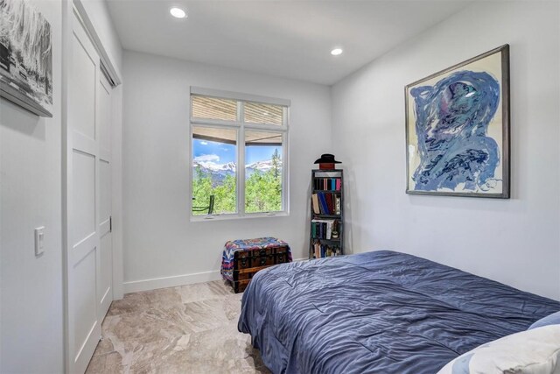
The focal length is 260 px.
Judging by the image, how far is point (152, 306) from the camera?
9.11 ft

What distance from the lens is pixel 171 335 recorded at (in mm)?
2258

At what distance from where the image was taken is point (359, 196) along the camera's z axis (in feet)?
12.1

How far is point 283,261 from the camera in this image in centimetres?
349

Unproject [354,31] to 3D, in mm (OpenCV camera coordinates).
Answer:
(795, -1655, 2768)

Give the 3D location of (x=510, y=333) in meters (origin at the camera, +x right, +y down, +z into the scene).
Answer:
(1.09, 0.69, 1.23)

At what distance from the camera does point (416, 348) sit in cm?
111

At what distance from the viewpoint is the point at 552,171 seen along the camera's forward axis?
1.83m

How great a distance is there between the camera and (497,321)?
4.44ft

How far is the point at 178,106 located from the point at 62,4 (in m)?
1.99

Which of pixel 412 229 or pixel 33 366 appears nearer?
pixel 33 366

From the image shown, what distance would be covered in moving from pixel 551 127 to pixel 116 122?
391cm

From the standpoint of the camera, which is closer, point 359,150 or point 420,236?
point 420,236

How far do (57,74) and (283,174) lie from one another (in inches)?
120

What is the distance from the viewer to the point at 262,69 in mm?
3662

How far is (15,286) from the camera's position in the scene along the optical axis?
0.95 m

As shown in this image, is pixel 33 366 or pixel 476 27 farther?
pixel 476 27

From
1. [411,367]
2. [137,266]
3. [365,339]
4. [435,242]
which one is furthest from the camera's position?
[137,266]

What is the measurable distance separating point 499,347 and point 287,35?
302cm

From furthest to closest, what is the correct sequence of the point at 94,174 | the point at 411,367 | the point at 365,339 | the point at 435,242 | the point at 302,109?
the point at 302,109 > the point at 435,242 > the point at 94,174 > the point at 365,339 > the point at 411,367

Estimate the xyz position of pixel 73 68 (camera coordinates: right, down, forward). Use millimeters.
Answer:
(-1307, -749, 1652)

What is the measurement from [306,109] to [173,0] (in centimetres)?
233

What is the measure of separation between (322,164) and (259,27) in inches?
77.7
